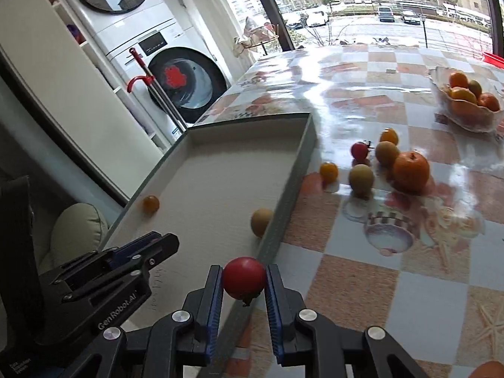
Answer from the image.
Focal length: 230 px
(1) If this scene were split into depth-ordered layers for compositing, would the layer for the red cherry tomato located at column 244, row 273 sit below the layer for the yellow fruit located at column 385, row 152?
Solution: no
(2) If a sensor reports each object's distance from the lens in meters, which reading would be lower, the yellow fruit located at column 385, row 152 or the red cherry tomato located at column 244, row 273?
Solution: the red cherry tomato
(3) Turned a quarter turn clockwise, would the yellow fruit located at column 385, row 152 sit above the red cherry tomato located at column 244, row 273 in the picture?
Solution: no
(4) Is the yellow fruit located at column 385, row 152's pixel x-coordinate greater than half the image width?
Solution: yes
